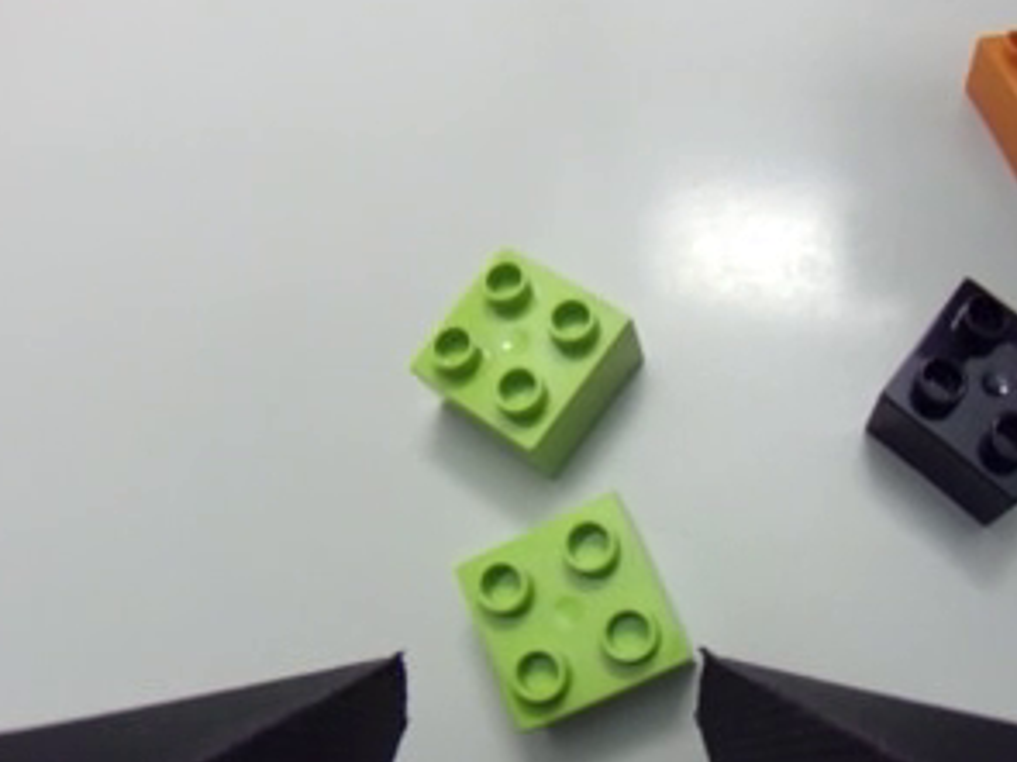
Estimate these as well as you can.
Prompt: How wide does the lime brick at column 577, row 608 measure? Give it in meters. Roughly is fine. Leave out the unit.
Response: 0.03

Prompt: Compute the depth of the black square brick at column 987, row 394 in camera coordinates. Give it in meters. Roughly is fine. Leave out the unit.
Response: 0.12

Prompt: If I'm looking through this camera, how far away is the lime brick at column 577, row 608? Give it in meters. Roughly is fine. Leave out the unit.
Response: 0.13

